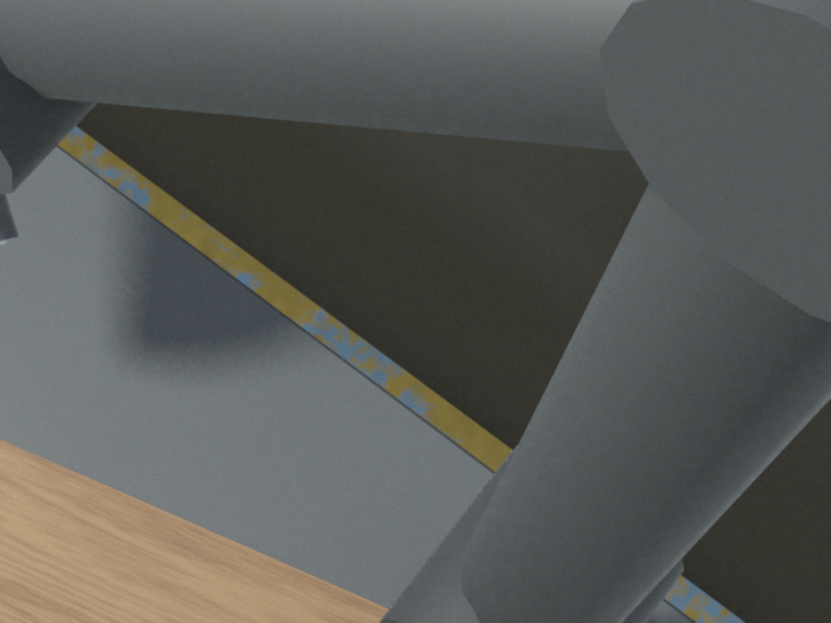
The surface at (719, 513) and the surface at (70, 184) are 0.540 m apart.
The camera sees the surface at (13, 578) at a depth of 0.922 m.
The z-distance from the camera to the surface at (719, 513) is 0.554 m.
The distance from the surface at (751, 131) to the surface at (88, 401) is 0.681 m.
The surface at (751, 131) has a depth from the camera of 0.317 m.
